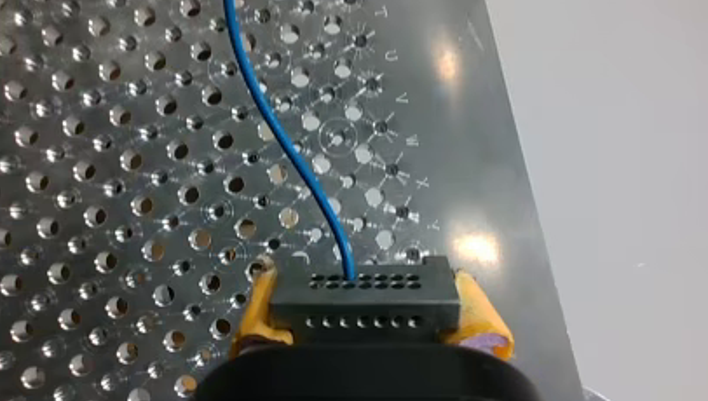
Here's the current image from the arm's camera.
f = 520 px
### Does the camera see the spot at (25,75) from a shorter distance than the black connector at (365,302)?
No.

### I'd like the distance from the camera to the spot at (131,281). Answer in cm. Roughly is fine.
23

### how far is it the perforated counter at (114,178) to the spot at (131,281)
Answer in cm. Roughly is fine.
5

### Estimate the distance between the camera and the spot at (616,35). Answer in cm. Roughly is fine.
26

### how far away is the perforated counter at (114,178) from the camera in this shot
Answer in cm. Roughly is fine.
23

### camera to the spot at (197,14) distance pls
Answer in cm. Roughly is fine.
24

